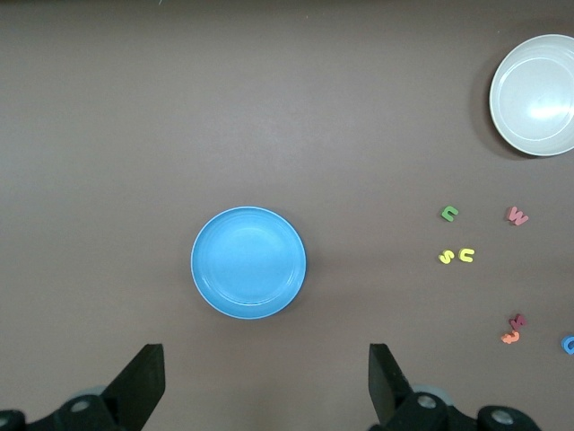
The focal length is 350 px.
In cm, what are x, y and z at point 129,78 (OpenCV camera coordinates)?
(-27.5, -24.2, 59.2)

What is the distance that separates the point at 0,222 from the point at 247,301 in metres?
0.461

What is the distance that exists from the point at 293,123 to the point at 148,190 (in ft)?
0.921

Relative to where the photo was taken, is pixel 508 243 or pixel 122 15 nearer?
pixel 122 15

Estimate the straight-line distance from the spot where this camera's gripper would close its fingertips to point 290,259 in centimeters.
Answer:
44.9

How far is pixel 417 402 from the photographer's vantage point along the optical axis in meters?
0.104

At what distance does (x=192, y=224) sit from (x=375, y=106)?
38.1 cm

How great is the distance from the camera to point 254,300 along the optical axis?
622 mm

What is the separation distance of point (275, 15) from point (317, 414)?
28.33 inches

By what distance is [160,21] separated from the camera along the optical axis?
584 millimetres

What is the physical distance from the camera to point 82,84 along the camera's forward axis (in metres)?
0.592

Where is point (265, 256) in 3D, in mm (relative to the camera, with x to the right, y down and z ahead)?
(-44, 65, 616)

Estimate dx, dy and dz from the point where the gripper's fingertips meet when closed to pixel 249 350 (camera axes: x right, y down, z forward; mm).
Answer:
(-63, 179, 474)

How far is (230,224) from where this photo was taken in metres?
0.609

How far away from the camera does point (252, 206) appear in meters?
0.586

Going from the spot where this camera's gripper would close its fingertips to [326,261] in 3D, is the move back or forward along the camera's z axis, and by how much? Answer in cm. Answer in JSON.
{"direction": "forward", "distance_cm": 46.0}

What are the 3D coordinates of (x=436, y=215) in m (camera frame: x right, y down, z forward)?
(0.261, -0.008, 0.618)

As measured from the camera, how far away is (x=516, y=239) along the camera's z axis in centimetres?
62.3

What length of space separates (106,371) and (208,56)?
59.8cm

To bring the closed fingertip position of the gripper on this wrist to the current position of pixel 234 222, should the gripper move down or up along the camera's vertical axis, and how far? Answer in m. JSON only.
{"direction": "up", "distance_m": 0.057}

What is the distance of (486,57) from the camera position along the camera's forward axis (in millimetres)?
594

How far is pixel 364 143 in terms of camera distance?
23.84 inches

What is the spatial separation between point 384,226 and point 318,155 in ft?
0.562
